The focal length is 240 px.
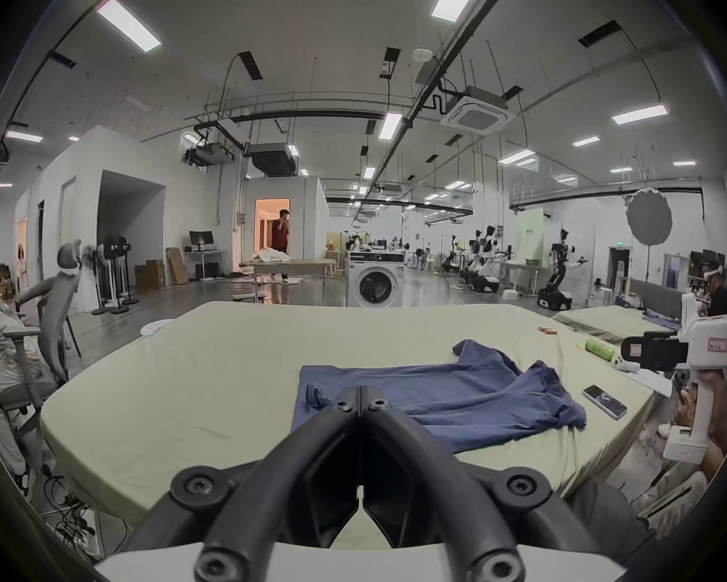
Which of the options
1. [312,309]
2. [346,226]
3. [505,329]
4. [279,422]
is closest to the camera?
[279,422]

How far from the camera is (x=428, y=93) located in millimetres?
2989

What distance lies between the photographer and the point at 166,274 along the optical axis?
414.5 centimetres

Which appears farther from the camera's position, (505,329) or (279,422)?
(505,329)

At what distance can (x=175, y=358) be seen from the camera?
1.803ft

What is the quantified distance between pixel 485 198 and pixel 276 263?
23.489ft

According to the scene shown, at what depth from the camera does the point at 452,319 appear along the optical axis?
1.123 metres

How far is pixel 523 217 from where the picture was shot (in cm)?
509.3

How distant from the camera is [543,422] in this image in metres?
0.354

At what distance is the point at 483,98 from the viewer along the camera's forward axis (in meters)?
2.573

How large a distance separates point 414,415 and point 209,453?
0.405 m

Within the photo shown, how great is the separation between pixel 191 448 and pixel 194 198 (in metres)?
6.916

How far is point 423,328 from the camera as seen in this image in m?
0.990

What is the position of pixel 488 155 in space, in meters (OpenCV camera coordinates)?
(4.342, -4.652, 6.455)

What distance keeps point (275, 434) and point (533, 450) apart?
1.636 feet

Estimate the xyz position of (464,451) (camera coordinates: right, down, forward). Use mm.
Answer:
(186, 295, 340)

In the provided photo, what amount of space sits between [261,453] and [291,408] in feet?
0.455

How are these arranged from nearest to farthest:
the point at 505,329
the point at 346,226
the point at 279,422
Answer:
1. the point at 279,422
2. the point at 505,329
3. the point at 346,226

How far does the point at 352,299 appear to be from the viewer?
99.06 inches

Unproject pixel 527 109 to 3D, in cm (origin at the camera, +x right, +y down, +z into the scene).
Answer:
(360.5, -392.6, 323.3)

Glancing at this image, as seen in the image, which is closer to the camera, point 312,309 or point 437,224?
point 312,309

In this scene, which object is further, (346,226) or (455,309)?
(346,226)

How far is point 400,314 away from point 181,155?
23.836ft
